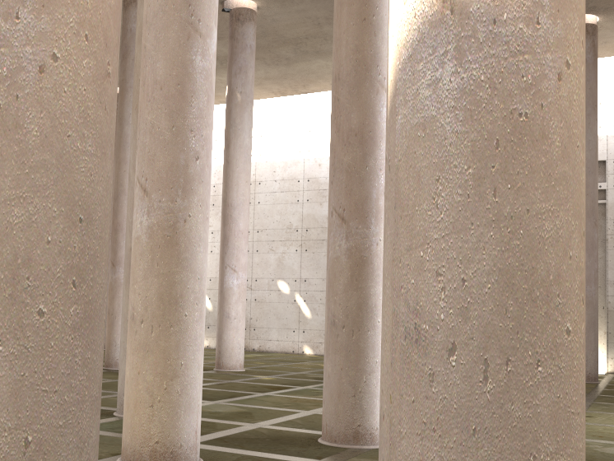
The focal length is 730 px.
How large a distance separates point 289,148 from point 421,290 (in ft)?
94.9

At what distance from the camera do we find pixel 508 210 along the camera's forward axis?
2.69 metres

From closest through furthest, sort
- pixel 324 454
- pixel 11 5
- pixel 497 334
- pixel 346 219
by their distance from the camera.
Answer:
pixel 497 334
pixel 11 5
pixel 324 454
pixel 346 219

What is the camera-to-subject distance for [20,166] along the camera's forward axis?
9.03 feet

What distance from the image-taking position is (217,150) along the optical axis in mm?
32962

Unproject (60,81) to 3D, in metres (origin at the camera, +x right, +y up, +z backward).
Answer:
(-0.97, 0.59, -2.86)

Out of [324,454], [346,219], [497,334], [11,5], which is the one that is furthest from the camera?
[346,219]

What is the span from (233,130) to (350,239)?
40.1 ft

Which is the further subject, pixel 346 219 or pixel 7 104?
pixel 346 219

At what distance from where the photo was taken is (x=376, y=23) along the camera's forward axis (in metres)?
9.33

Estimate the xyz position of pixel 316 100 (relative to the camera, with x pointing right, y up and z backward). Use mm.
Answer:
(389, 5512, -31376)

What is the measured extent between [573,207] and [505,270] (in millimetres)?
392

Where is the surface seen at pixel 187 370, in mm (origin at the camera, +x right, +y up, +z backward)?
(-1198, -1404, -7208)

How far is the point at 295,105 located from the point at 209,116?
24.5 metres

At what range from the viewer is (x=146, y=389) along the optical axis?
709cm

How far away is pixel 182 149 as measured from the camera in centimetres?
739

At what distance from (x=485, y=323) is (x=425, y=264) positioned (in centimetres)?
31

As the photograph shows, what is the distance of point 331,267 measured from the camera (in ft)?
30.0

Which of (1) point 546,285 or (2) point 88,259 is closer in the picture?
(1) point 546,285

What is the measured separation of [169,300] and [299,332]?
2330 centimetres

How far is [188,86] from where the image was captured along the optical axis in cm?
748

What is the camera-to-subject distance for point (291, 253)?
3077 cm
